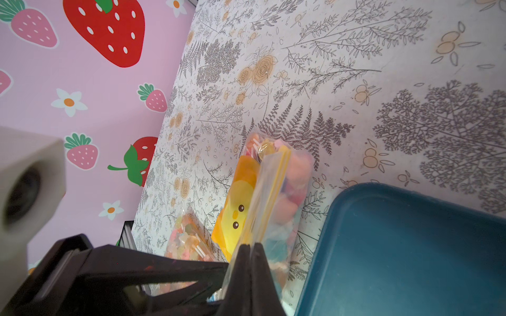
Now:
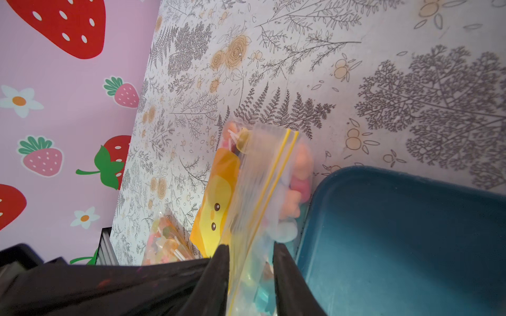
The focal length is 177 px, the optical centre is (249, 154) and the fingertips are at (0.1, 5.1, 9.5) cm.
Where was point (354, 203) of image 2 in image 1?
[368, 216]
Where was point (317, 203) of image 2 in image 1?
[333, 214]
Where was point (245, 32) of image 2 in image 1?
[272, 53]
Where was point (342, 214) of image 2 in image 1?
[357, 225]
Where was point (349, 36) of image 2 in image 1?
[370, 64]
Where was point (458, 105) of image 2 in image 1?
[470, 135]
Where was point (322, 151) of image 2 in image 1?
[340, 166]
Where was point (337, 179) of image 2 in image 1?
[354, 194]
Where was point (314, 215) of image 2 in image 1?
[330, 225]
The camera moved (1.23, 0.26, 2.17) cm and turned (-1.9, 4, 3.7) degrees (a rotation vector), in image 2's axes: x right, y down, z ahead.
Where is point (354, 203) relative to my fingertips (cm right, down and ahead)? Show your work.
Match in image 1: (368, 216)
Lens distortion: small
Without the rotation = (368, 216) rotated by (1.9, -4, -3.7) degrees = (353, 200)
Parallax in y = 200 − 203 = -3 px, too small to triangulate
Depth by eye ≈ 13.2 cm
Right of the camera ≈ 7.8 cm
Down from the camera ≈ 3.4 cm
Offset = (right, down, depth) − fingertips = (7.8, 3.4, 13.2) − (0.1, 5.1, 9.5) = (7.7, -1.7, 3.7) cm
Between the fingers? no
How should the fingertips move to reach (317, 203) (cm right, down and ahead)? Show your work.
Match in image 1: (333, 214)
Lens distortion: small
Without the rotation = (333, 214) rotated by (1.9, -4, -3.7) degrees = (321, 201)
Parallax in x = 321 − 317 = 4 px, too small to triangulate
Depth by eye ≈ 14.4 cm
Right of the camera ≈ 5.5 cm
Down from the camera ≈ 3.7 cm
Offset = (right, down, depth) − fingertips = (5.5, 3.7, 14.4) − (0.1, 5.1, 9.5) = (5.4, -1.4, 4.9) cm
Between the fingers? no
